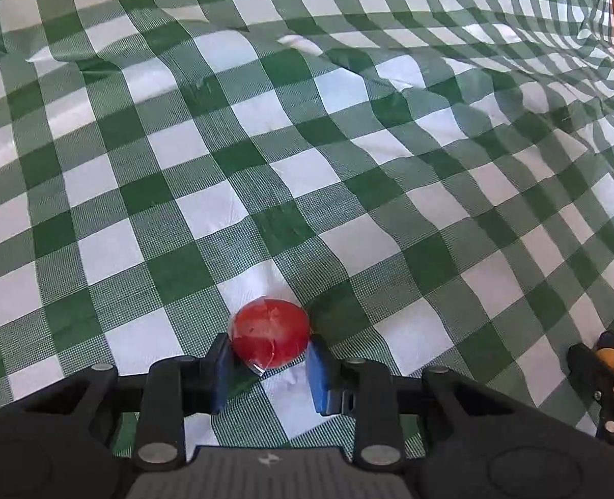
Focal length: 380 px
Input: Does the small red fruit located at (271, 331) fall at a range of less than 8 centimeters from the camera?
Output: No.
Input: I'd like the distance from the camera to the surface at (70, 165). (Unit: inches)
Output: 8 inches.
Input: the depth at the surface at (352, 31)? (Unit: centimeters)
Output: 29 centimeters.
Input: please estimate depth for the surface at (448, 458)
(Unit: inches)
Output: 2 inches.
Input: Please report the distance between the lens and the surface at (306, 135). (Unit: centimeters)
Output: 24 centimeters.
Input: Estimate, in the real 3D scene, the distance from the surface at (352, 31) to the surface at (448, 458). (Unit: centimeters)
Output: 32 centimeters.
